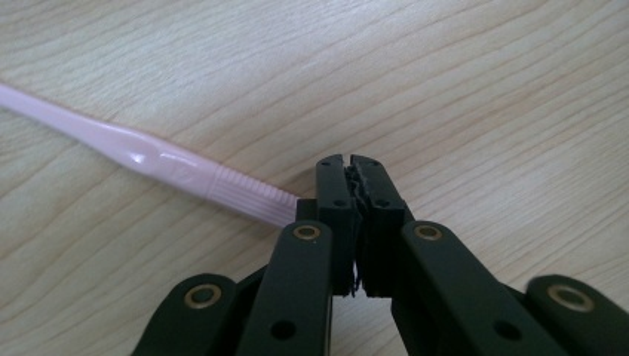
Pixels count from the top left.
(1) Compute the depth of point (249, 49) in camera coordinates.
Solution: 4.1in
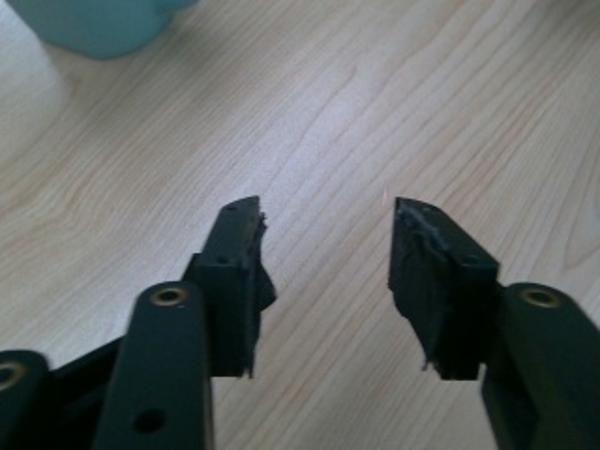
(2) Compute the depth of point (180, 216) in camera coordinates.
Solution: 6.6in
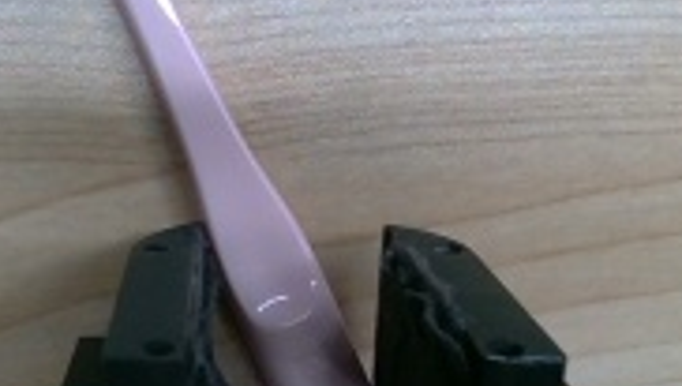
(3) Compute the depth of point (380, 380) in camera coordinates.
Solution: 3.7in
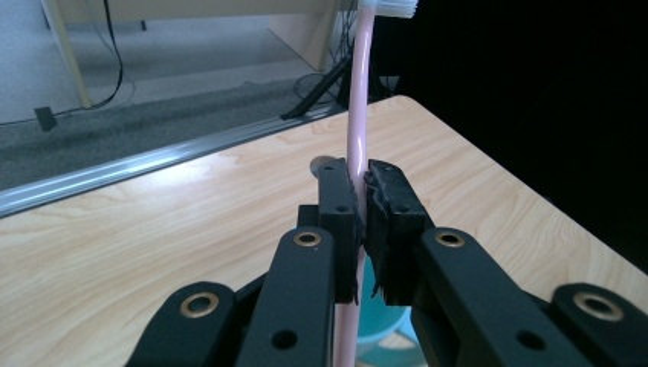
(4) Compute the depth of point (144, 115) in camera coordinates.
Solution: 52.6in
